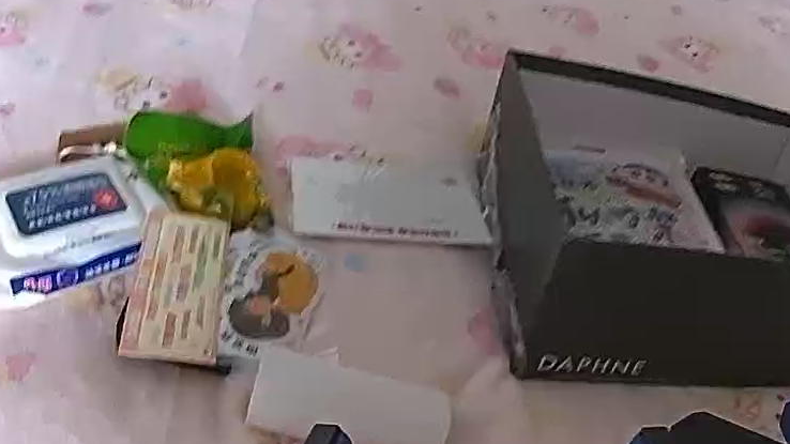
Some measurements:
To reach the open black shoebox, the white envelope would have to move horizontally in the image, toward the right.
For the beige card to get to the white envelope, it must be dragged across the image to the right.
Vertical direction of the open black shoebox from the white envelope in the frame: down
